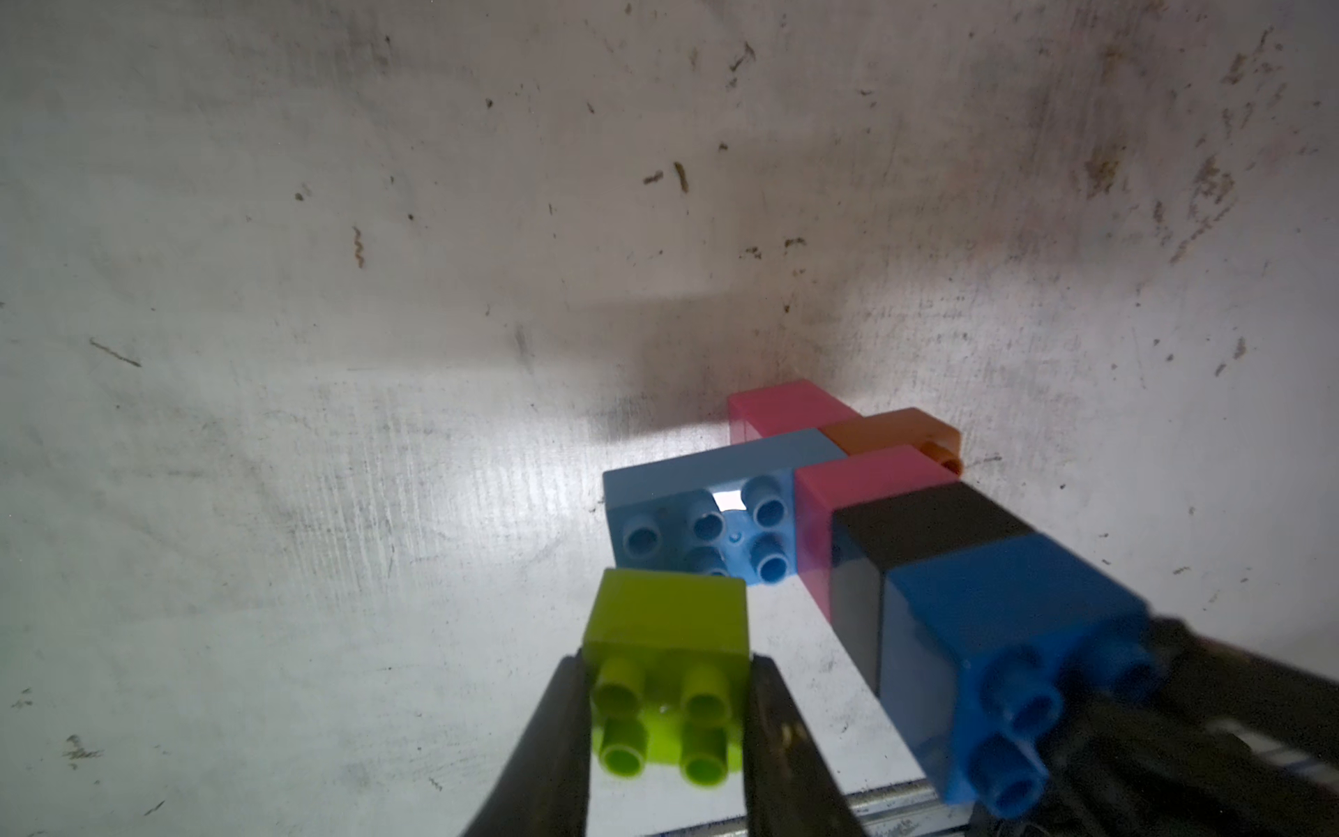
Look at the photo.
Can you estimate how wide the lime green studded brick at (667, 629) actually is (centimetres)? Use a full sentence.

The lime green studded brick at (667, 629) measures 3.0 cm across.

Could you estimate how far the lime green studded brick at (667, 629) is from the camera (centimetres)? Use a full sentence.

The estimated depth of the lime green studded brick at (667, 629) from the camera is 9.0 cm.

